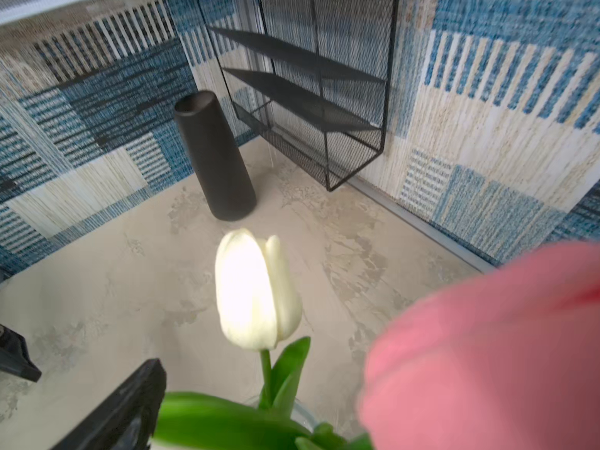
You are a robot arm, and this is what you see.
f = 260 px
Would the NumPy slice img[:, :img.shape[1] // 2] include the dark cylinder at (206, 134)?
yes

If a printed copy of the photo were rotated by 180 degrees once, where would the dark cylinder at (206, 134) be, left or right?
right

